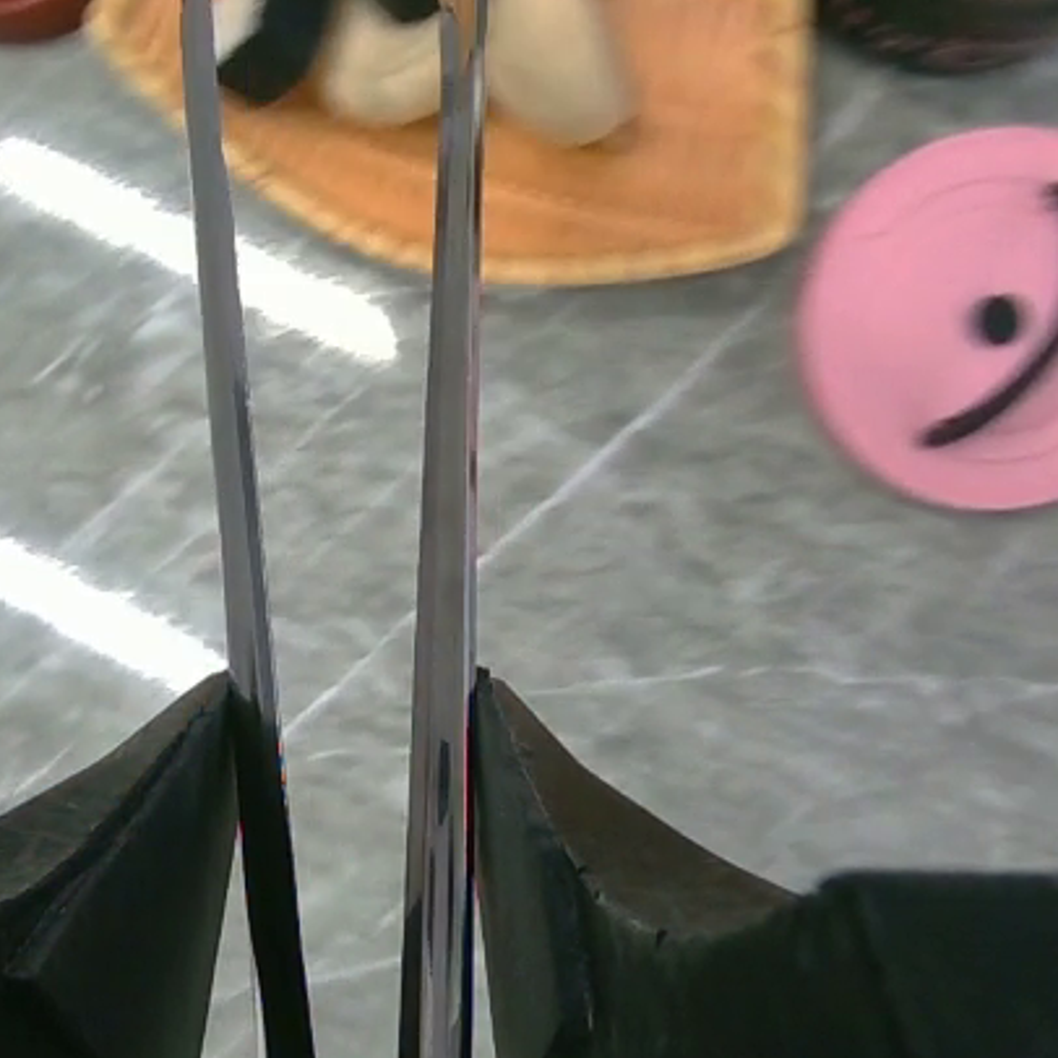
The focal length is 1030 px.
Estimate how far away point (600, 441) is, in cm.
36.0
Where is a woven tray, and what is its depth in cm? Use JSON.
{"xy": [702, 196], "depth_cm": 32.5}
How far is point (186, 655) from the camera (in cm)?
38.1
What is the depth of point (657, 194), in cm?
33.1
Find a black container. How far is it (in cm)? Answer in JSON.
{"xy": [900, 9], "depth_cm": 30.3}
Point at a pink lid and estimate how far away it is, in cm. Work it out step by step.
Position in the image: (1004, 256)
Opposite edges: (998, 128), (998, 509)
Apparent span = 509 − 128 = 381 px
True span ≈ 12.1 cm
Distance from the camera = focal length × true span ÷ apparent span = 1030 × 12.1 ÷ 381 = 32.7 cm
